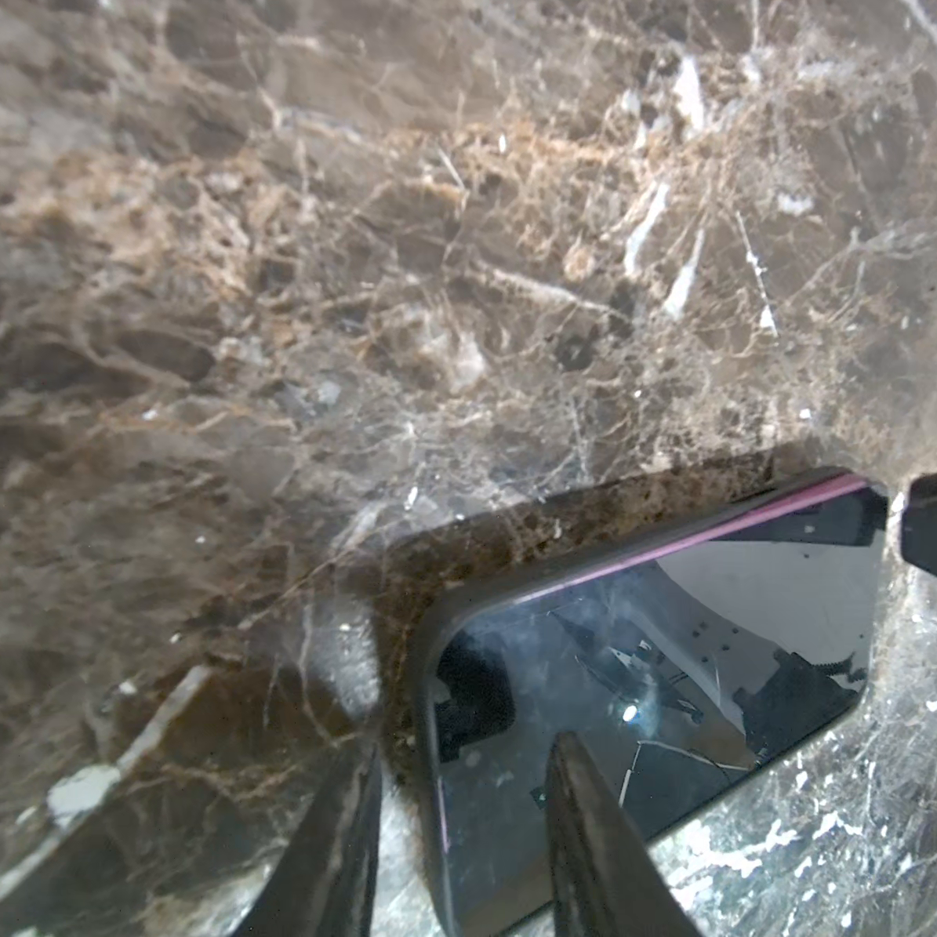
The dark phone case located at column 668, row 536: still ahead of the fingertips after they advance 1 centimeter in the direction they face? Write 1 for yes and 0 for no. 1
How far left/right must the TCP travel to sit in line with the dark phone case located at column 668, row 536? 4.7 centimeters to the right, more or less.
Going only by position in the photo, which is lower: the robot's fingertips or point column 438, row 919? In the photo, point column 438, row 919 appears lower than the robot's fingertips.
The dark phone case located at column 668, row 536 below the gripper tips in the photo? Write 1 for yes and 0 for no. 0.
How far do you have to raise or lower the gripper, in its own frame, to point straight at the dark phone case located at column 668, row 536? Target offset 2.3 centimeters up.
